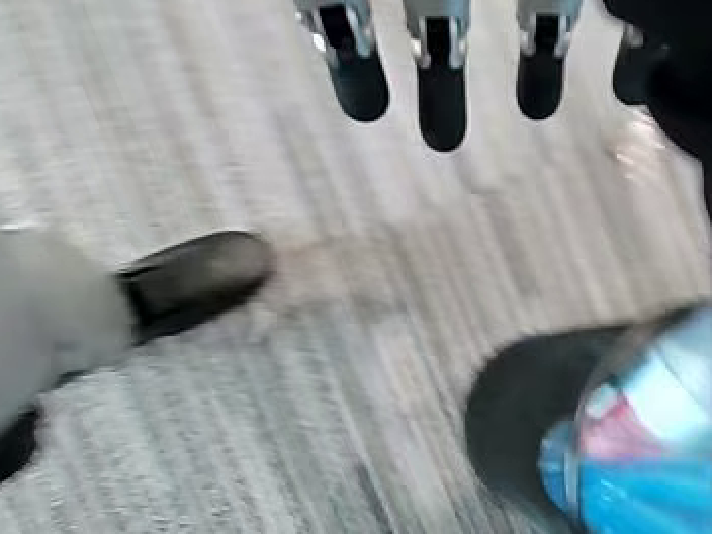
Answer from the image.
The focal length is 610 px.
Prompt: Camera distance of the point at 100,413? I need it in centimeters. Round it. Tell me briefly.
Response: The point at 100,413 appears at a camera distance of 55 cm.

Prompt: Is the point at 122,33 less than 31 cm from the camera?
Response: No.

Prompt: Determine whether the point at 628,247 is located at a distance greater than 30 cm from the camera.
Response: Yes.

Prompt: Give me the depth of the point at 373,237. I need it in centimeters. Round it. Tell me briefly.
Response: Relative to the camera, the point at 373,237 sits at a depth of 59 cm.

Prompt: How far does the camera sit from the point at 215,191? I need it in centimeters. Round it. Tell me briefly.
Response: In this image, the depth of the point at 215,191 is roughly 57 cm.

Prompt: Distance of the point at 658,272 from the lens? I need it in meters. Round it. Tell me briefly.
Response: The point at 658,272 lies at roughly 0.64 m from the camera.

